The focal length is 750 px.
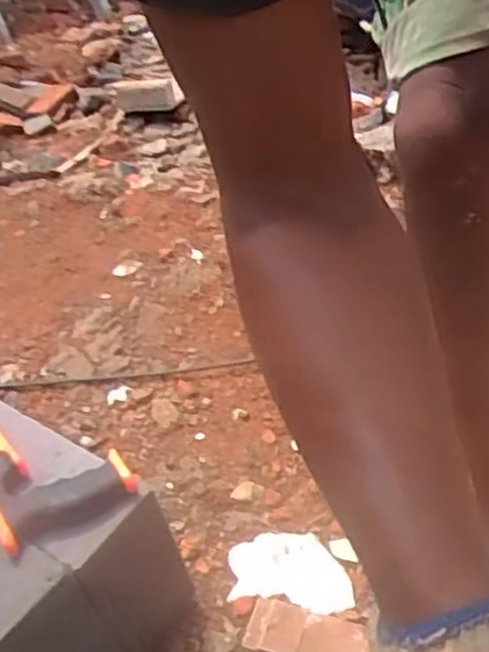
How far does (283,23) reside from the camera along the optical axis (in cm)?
31.2

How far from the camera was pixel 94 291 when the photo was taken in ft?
4.188

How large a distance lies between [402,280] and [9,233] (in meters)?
1.339

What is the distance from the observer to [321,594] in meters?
0.772

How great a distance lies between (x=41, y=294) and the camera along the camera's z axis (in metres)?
1.330

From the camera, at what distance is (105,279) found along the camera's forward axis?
51.59 inches

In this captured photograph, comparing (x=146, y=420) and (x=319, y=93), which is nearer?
(x=319, y=93)

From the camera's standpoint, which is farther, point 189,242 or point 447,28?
point 189,242

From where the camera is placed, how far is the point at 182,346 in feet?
3.721

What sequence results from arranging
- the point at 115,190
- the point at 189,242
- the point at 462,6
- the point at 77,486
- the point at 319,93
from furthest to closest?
the point at 115,190 > the point at 189,242 > the point at 77,486 > the point at 462,6 > the point at 319,93

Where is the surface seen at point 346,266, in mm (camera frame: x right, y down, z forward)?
(46, -26, 332)

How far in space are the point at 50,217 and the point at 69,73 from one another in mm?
1137

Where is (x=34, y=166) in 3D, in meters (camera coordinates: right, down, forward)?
(-0.524, -0.395, 1.940)

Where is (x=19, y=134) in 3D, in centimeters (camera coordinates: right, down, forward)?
(-62.8, -53.3, 218.2)

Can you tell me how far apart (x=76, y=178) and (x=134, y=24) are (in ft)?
4.071

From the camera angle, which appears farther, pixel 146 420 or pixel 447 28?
pixel 146 420

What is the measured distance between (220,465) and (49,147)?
138.8 cm

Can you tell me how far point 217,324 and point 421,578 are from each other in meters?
0.902

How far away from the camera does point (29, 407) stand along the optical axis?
3.468ft

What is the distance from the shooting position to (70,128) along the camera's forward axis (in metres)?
2.126

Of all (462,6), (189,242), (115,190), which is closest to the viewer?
(462,6)

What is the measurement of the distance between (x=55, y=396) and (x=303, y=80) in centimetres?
83.1

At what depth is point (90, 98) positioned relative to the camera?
2267 mm
